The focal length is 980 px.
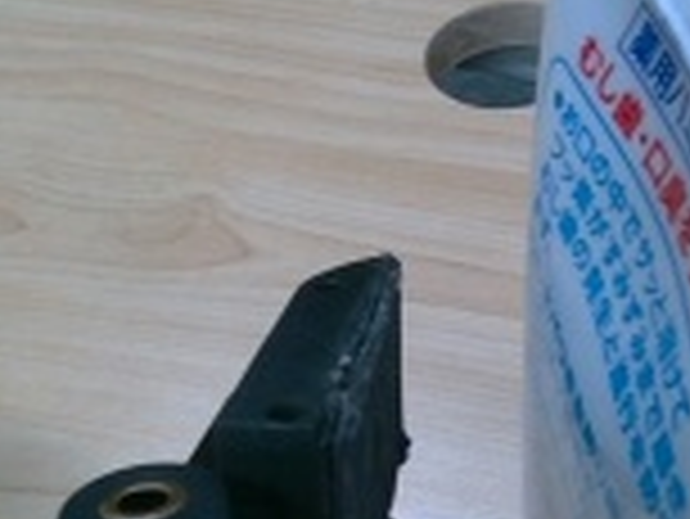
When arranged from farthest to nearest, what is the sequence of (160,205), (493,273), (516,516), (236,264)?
1. (160,205)
2. (236,264)
3. (493,273)
4. (516,516)

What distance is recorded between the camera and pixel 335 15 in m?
0.32

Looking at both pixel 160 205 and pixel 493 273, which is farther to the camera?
pixel 160 205

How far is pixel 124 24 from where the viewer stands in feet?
1.11

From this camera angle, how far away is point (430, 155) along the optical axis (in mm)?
270

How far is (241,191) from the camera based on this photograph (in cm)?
27.6

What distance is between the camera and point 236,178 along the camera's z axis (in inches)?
11.03

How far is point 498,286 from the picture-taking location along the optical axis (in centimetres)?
23.6

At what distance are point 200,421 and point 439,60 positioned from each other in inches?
5.37

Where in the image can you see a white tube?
(669,286)

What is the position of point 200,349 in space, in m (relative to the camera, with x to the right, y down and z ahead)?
(-0.033, 0.022, 0.244)

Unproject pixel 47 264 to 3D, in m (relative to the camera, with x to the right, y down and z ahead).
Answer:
(-0.076, 0.002, 0.274)

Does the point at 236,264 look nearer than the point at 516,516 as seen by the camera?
No

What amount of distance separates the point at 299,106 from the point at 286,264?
6.0cm

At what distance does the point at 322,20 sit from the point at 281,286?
108mm

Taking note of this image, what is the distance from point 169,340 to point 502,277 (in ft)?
0.27

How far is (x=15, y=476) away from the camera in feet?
0.76

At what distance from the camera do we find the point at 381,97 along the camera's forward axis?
290mm
